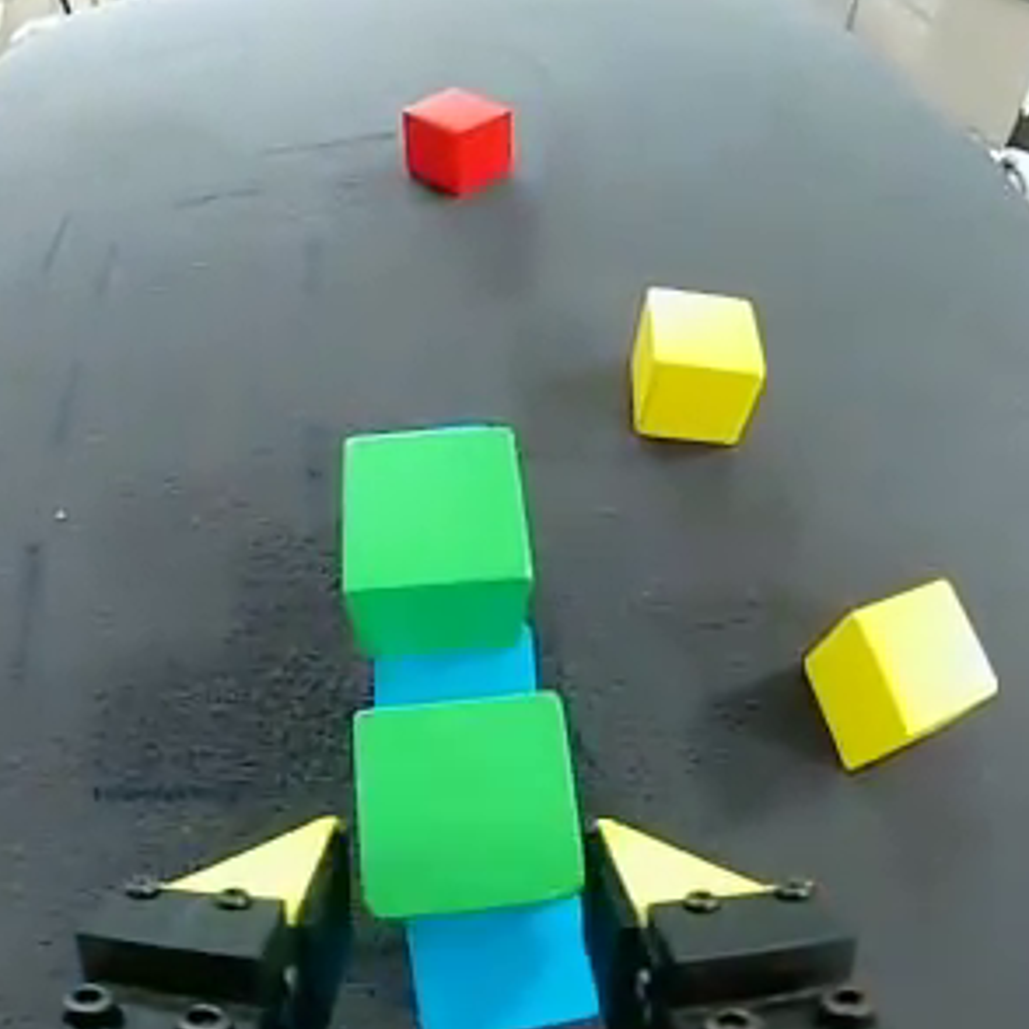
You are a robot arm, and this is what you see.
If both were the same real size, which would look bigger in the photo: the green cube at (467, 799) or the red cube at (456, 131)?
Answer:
The green cube
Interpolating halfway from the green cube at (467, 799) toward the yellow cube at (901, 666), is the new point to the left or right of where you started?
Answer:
Right
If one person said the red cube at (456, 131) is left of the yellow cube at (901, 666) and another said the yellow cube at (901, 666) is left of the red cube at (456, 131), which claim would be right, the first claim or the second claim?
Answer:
The first claim
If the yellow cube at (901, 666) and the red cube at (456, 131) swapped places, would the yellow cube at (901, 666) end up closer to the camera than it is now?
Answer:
No
